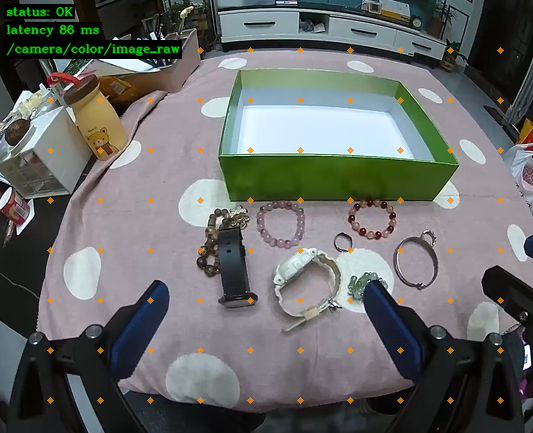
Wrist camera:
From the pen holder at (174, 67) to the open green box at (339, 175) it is 39.5 cm.
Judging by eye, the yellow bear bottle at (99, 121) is 28.0 cm from the camera.
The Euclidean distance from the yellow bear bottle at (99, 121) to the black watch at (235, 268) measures 31.1 cm.
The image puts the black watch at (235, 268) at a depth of 18.7 cm.
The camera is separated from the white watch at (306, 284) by 22.5 cm.
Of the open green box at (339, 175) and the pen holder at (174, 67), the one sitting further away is the pen holder.
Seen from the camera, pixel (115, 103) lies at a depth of 38.0 cm.
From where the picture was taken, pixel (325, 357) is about 18.6 cm away.
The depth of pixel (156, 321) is 9.1 cm.
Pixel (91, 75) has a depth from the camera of 24.2 cm.
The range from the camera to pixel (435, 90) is 45.7 cm.
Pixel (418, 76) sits 49.0 cm from the camera.
